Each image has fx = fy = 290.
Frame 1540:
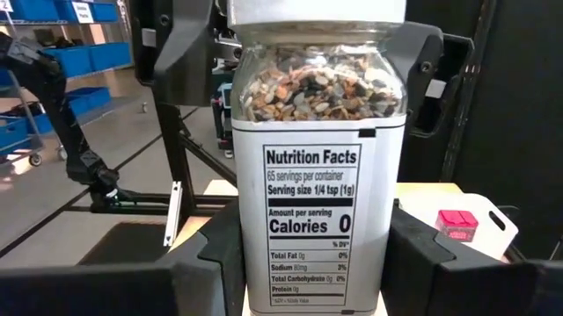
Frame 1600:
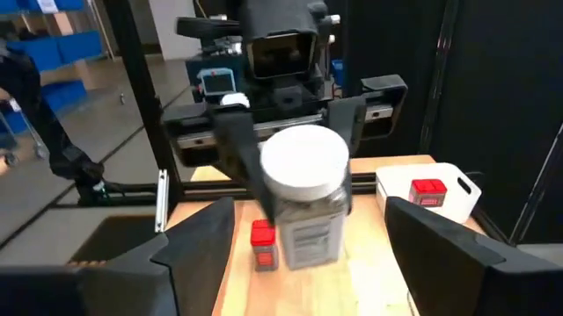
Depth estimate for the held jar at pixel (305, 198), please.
Around 0.15 m.

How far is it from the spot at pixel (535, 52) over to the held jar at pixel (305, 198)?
Around 1.47 m.

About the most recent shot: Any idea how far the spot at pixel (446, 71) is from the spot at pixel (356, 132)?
Around 1.24 m.

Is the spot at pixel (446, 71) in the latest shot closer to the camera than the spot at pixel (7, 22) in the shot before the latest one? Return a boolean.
True

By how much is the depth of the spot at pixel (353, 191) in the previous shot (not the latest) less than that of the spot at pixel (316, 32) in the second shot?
0.12 m.

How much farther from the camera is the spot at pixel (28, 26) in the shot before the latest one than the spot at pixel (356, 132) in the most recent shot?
3.41 m.

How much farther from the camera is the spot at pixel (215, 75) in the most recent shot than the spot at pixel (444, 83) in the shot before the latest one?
2.57 m.

